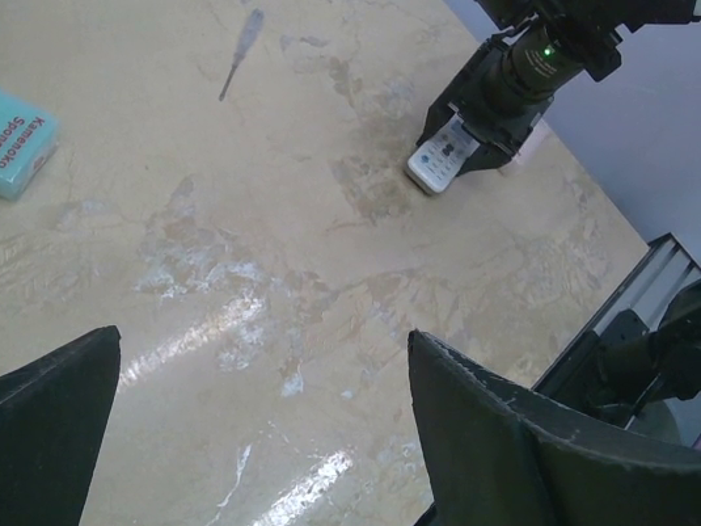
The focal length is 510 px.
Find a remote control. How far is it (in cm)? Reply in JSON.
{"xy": [434, 165], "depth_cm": 54.6}
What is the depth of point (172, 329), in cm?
38.4
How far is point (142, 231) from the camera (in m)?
0.409
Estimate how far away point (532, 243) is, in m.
0.592
